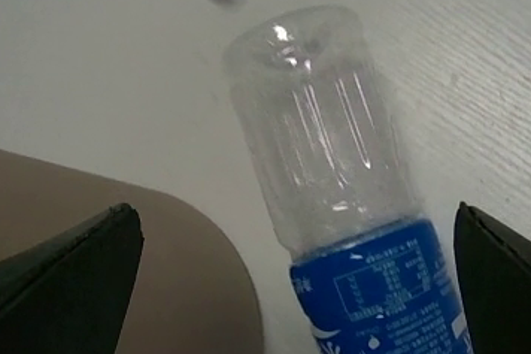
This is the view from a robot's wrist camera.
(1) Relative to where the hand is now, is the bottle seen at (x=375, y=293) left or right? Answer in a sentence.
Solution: To reach the bottle seen at (x=375, y=293), the hand has to go right.
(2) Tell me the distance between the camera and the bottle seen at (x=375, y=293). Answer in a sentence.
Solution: From the viewpoint of this photo, the bottle seen at (x=375, y=293) is 21.7 cm away.
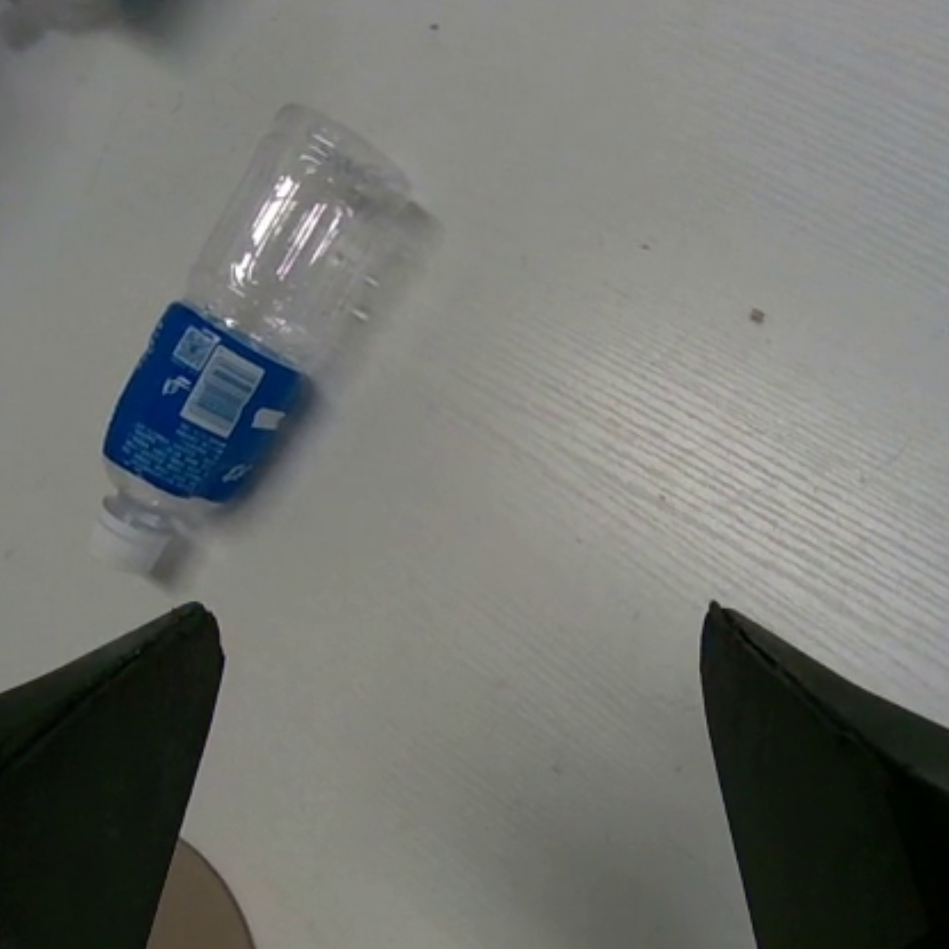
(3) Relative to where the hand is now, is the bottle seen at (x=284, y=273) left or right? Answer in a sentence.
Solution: To reach the bottle seen at (x=284, y=273), the hand has to go left.
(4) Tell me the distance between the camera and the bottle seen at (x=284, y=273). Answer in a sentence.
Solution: From the viewpoint of this photo, the bottle seen at (x=284, y=273) is 39.8 cm away.
